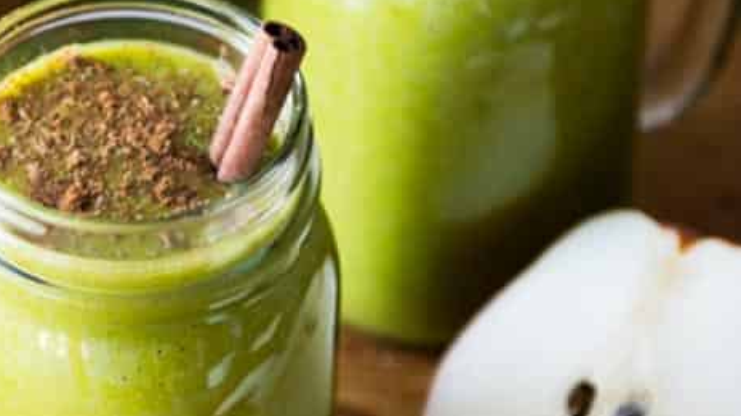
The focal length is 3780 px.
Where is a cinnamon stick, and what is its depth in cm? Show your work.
Pixel: (255, 101)
Opposite edges: (223, 184), (285, 26)
Size in the image = √((285 − 223)² + (184 − 26)²) = 170 px
True size ≈ 3.0 cm
Distance from the camera = focal length × true size / size in the image = 3780 × 3.0 / 170 = 66.7 cm
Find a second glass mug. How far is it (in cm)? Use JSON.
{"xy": [111, 372], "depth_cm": 68.0}
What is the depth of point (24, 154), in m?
0.688
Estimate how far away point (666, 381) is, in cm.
73.9
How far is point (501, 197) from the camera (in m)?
0.769
